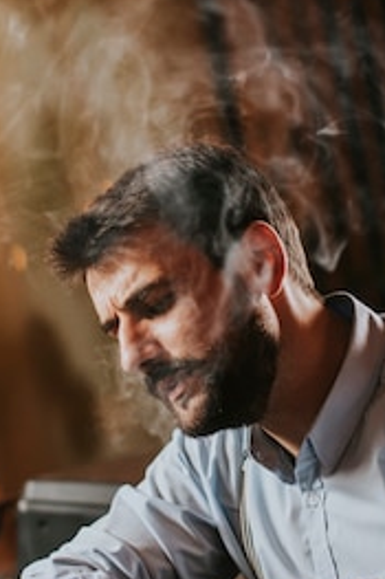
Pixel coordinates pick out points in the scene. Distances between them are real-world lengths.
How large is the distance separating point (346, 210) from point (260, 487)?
155 inches

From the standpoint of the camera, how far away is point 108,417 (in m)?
3.45

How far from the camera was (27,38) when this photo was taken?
3670mm

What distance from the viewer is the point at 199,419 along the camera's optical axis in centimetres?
166

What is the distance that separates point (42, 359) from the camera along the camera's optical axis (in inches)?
158

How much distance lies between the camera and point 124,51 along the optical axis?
10.1ft

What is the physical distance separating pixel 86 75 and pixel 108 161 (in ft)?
1.26

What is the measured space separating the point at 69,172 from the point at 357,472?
1.22 m

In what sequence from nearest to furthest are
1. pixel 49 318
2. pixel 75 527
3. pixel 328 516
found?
pixel 328 516
pixel 75 527
pixel 49 318

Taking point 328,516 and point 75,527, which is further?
point 75,527

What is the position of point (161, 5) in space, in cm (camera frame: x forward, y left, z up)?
(454, 10, 92)

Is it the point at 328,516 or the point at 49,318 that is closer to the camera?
the point at 328,516

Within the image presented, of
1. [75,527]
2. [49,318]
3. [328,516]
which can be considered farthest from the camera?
[49,318]

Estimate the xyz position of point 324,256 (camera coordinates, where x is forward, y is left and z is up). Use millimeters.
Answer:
(3730, -349, 87)

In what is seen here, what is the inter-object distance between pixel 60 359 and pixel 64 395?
0.15m

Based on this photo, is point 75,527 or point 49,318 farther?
point 49,318

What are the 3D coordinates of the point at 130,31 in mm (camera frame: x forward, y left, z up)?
(3446, 151, 630)

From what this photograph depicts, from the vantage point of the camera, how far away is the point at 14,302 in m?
3.96

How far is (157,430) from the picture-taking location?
2675 millimetres

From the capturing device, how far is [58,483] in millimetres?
2300

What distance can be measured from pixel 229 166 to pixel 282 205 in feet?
0.29

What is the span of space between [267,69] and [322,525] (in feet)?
9.97

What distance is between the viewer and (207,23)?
5.13 metres
